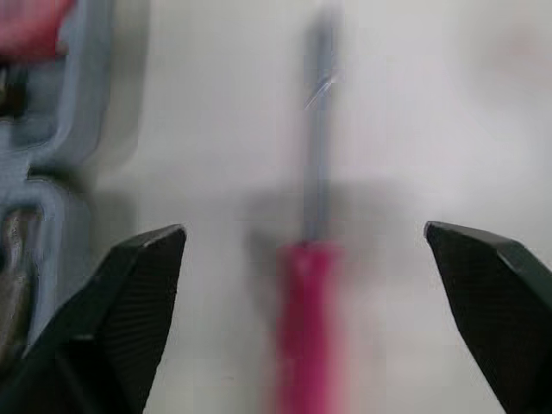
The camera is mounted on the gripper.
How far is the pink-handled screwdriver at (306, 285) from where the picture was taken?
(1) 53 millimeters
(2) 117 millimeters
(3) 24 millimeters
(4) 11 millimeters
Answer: (2)
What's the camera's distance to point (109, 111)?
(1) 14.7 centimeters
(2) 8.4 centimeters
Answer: (1)
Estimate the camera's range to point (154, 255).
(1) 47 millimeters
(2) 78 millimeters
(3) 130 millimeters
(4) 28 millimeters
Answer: (2)
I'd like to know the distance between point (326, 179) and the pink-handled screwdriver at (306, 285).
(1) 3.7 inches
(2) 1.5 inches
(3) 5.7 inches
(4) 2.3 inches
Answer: (2)
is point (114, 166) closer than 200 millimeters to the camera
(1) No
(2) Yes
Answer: (2)
